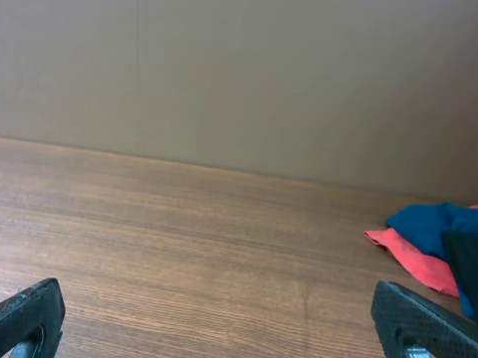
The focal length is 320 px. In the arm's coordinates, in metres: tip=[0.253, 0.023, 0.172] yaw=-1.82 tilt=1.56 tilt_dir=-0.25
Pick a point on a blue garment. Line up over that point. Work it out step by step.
Blue garment: pixel (423, 220)
Spot straight below the gripper: below the picture
Error right in the picture ~ 0.290 m
Error up in the picture ~ 0.307 m
Picture right, in the arm's axes = (cos(yaw), sin(yaw)) = (cos(-1.82), sin(-1.82)) = (-0.247, -0.969)
Picture up, in the arm's axes = (-sin(yaw), cos(yaw)) = (0.969, -0.247)
Move = error right * picture right + error up * picture up = 0.290 * (-0.247, -0.969) + 0.307 * (0.969, -0.247) = (0.226, -0.357) m
Target = tip + move = (0.253, 0.023) + (0.226, -0.357) = (0.479, -0.334) m
Length of the move = sqrt(0.226**2 + (-0.357)**2) = 0.423 m
Lined up before moving (within 0.02 m)? 0.423 >= 0.02, so no
